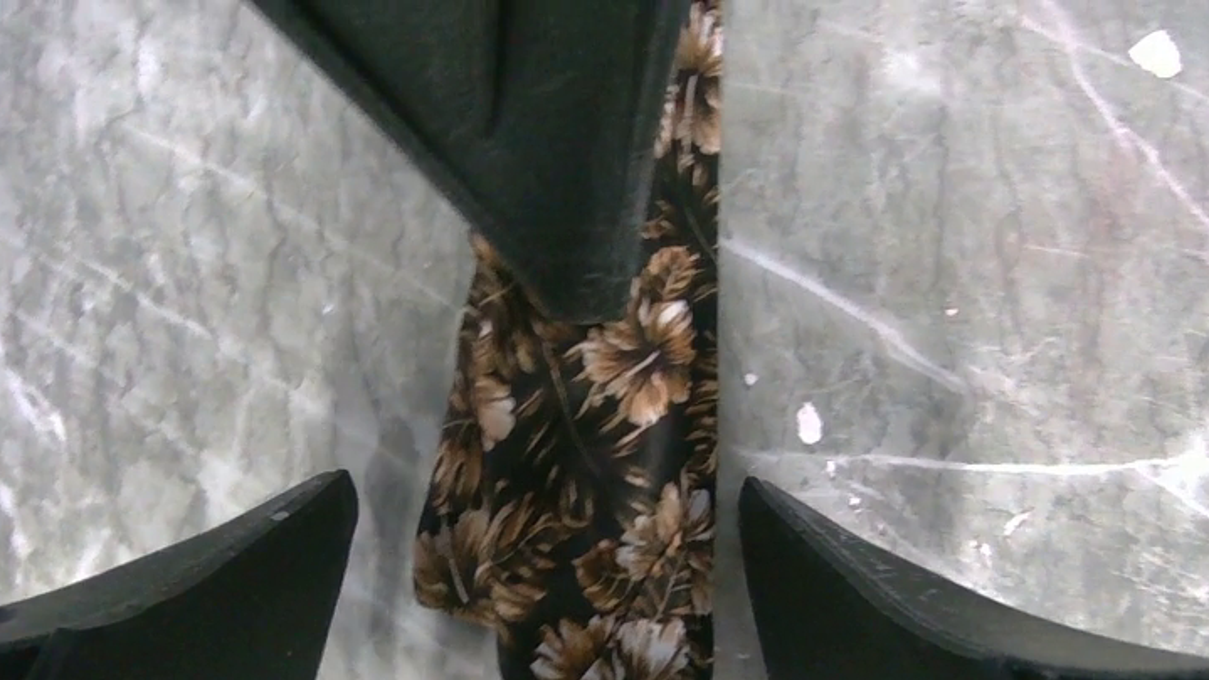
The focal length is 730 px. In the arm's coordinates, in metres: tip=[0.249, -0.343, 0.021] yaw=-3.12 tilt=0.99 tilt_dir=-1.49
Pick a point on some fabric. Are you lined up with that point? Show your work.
Fabric: pixel (564, 554)
Spot straight below the gripper: (545, 493)
Offset right in the picture ≈ 0.008 m
Offset up in the picture ≈ -0.009 m
Picture right, in the arm's axes = (cos(yaw), sin(yaw)) = (cos(-3.12), sin(-3.12)) = (-1.000, -0.022)
Picture up, in the arm's axes = (-sin(yaw), cos(yaw)) = (0.022, -1.000)
Move = offset right * picture right + offset up * picture up = 0.008 * (-1.000, -0.022) + (-0.009) * (0.022, -1.000) = (-0.008, 0.009) m
Target = tip + move = (0.249, -0.343) + (-0.008, 0.009) = (0.241, -0.334) m
Distance to move = sqrt((-0.008)^2 + 0.009^2) = 0.012 m
Lined up (within 0.02 m)? 0.012 < 0.02, so yes
